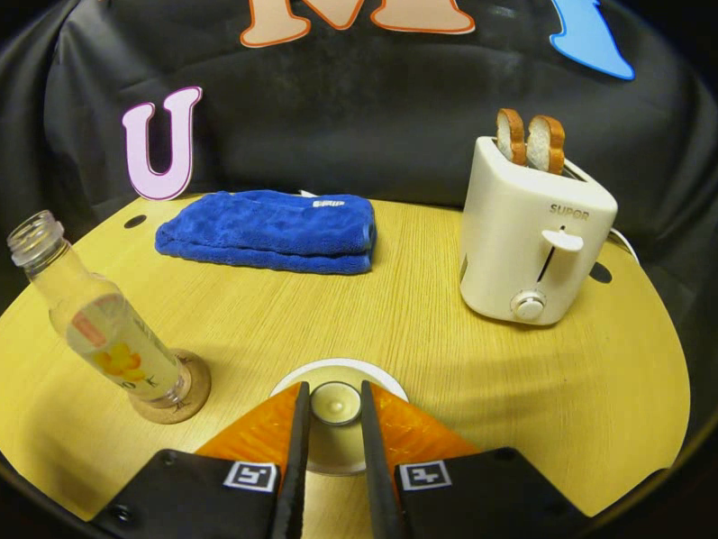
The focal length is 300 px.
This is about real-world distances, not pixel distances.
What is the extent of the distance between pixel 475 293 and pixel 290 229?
0.24 meters

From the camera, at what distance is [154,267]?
0.36m

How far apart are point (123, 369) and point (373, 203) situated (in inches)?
18.26

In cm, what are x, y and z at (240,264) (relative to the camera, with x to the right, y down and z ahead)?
(-15.5, -0.7, 35.9)

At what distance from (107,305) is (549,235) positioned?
0.31 meters

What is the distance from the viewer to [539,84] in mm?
279

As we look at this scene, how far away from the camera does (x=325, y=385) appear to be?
0.450 feet

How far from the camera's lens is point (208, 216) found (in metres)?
0.40

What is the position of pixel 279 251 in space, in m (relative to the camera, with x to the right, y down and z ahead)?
(-0.099, -0.025, 0.353)

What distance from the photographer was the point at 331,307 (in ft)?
0.99

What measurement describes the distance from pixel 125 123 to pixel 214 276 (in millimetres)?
498

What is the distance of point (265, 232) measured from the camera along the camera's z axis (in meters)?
0.36

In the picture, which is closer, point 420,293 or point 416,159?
point 420,293

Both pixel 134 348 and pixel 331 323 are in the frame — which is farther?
pixel 331 323

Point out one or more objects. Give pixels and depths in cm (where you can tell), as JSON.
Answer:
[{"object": "bottle", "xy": [97, 318], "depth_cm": 11.6}, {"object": "folded blue towel", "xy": [268, 231], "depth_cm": 36.7}, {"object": "teacup lid", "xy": [334, 404], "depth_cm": 13.1}, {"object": "white toaster", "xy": [532, 237], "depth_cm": 20.2}, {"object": "white saucer", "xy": [381, 372]}]

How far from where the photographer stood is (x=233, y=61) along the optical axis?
342 millimetres

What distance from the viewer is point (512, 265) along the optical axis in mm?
228
